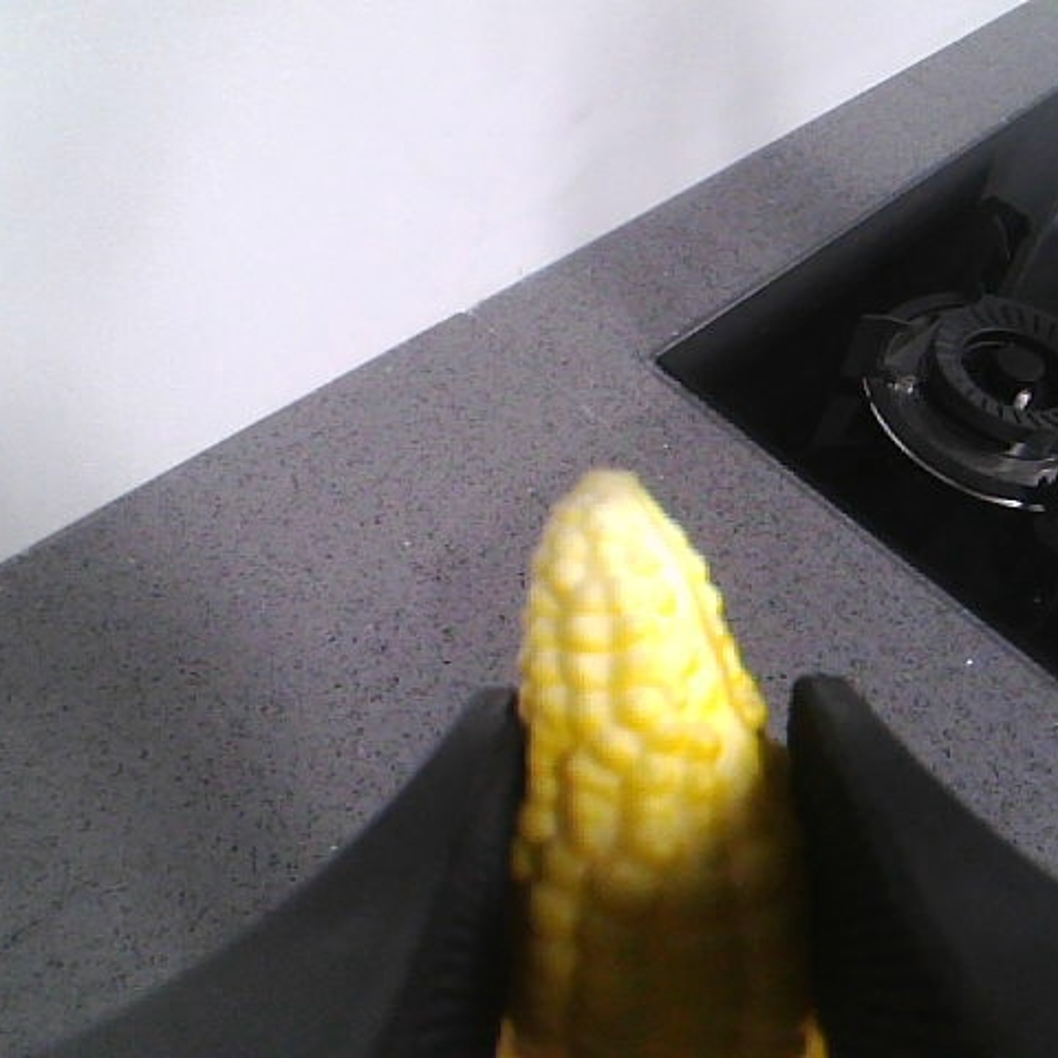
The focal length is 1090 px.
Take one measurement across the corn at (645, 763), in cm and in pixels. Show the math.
True span ≈ 2.4 cm
Edges: (527, 763), (785, 763)
Span in the image = 785 − 527 = 258 px
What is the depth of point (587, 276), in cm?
71.8
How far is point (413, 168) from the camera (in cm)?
57.0
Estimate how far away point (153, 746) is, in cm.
48.0
